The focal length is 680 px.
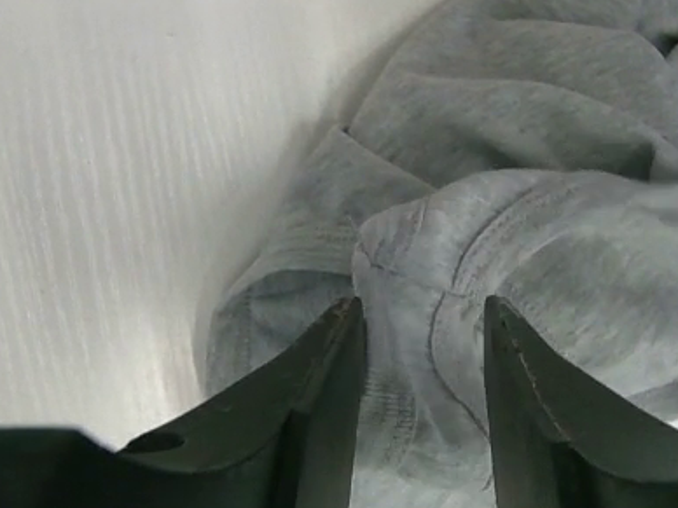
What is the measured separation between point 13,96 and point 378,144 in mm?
106

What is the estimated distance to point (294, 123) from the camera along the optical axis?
229 mm

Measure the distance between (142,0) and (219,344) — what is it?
10.8cm

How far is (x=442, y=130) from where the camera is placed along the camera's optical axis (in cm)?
20.7

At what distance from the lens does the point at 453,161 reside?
20.9 centimetres

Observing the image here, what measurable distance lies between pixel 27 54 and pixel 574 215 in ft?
0.539

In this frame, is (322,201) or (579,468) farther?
(322,201)

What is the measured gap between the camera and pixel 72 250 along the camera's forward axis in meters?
0.216

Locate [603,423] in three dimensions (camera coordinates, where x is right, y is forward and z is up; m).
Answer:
(0.032, 0.080, -0.020)

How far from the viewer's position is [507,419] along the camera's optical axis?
110 mm

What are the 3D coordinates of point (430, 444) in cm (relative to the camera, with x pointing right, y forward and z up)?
(2.6, 19.4, -5.4)

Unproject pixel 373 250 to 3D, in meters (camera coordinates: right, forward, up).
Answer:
(0.009, 0.184, 0.001)

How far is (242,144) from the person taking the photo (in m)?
0.225

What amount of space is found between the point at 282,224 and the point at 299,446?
0.456ft

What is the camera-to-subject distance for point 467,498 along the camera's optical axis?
228mm

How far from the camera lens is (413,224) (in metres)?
0.183

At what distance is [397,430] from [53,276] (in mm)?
113

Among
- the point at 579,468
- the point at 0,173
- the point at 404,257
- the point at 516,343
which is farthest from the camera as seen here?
the point at 0,173

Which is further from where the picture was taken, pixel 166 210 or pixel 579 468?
pixel 166 210

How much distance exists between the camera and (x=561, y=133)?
199mm

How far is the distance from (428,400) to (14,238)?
0.425ft

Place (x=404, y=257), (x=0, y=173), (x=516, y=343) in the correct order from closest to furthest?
1. (x=516, y=343)
2. (x=404, y=257)
3. (x=0, y=173)
